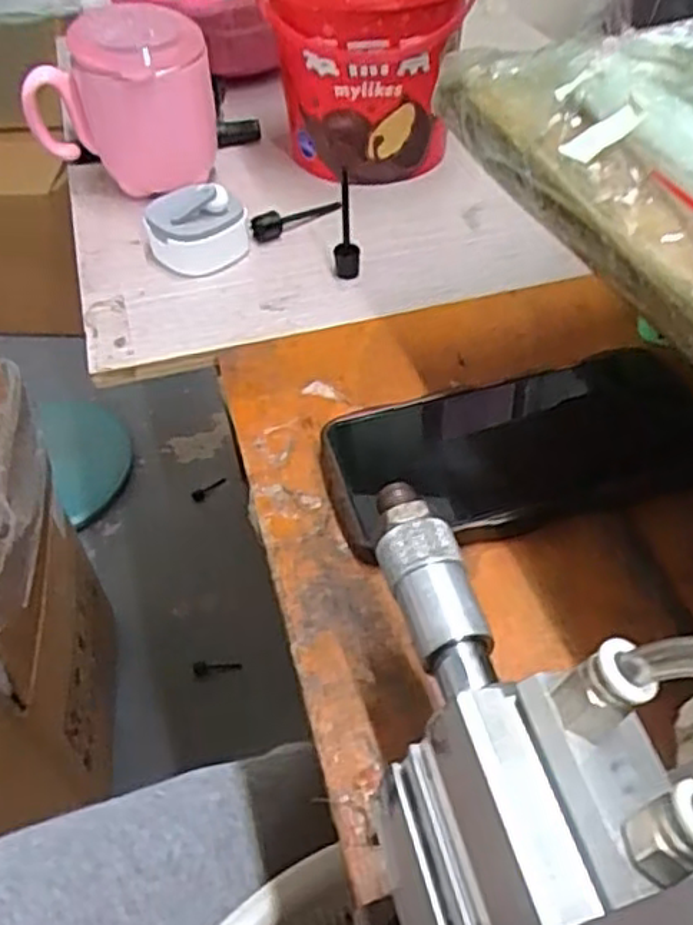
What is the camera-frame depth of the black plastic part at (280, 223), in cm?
50.5
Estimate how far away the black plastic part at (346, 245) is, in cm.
44.7
